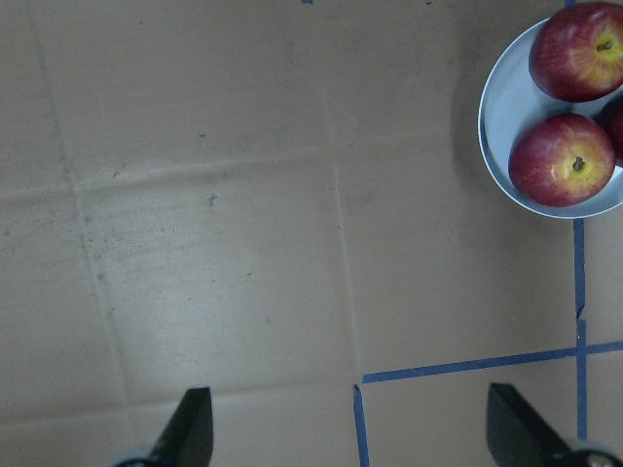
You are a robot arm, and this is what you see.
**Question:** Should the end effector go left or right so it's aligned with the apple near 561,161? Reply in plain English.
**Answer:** I'm going with right.

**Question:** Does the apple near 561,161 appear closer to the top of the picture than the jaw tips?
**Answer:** Yes.

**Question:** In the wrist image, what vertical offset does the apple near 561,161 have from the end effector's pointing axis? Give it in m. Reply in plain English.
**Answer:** Around 0.096 meters up, I think.

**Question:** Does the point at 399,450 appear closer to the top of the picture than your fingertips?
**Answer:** No.

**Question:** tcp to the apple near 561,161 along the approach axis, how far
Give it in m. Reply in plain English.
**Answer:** Close to 0.217 meters.

